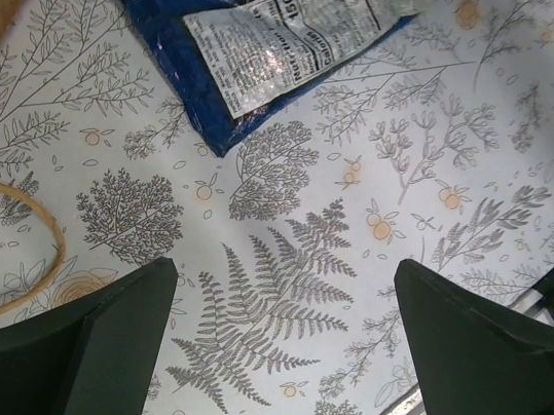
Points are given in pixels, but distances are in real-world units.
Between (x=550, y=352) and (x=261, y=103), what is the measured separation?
20.2 centimetres

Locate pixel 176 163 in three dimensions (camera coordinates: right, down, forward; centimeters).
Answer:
(-6.2, -2.7, 25.0)

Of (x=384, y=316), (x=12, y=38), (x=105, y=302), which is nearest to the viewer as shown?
(x=105, y=302)

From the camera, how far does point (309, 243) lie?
0.265m

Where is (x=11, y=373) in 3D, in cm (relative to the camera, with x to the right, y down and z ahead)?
(-4.3, 2.7, 6.5)

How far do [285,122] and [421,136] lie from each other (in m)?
0.098

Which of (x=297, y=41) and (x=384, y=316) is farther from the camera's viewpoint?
(x=384, y=316)

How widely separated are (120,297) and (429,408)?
0.306ft

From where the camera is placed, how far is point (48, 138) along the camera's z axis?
0.238 meters

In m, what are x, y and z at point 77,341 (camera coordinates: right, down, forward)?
(-0.042, 0.028, 0.085)

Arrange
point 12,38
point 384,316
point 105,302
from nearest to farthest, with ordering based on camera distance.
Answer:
point 105,302 < point 12,38 < point 384,316

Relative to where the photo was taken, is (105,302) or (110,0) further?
(110,0)

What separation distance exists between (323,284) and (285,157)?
0.088 meters

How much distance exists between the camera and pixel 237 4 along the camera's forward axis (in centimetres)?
23.3

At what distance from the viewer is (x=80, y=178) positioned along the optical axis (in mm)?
241

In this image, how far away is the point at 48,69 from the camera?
9.33 inches

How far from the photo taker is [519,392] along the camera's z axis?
0.224ft

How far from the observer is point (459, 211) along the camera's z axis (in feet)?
0.929

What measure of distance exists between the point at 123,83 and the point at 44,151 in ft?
0.199

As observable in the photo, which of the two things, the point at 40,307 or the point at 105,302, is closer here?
the point at 105,302

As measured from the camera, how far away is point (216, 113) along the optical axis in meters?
0.235

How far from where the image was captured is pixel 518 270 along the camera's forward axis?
29.3 centimetres

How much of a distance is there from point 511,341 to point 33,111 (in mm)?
260
